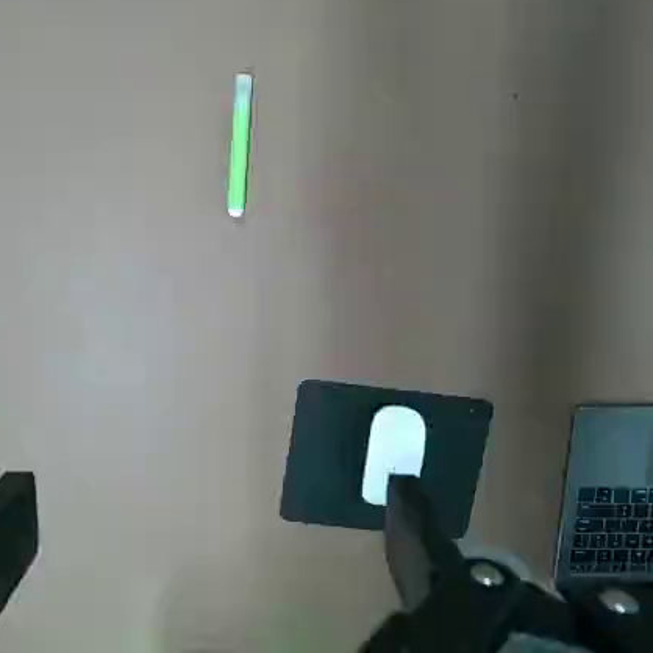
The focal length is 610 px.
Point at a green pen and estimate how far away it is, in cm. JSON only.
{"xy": [242, 82], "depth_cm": 57.6}
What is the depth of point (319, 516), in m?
0.660
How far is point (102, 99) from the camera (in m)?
0.578
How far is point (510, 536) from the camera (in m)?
0.666
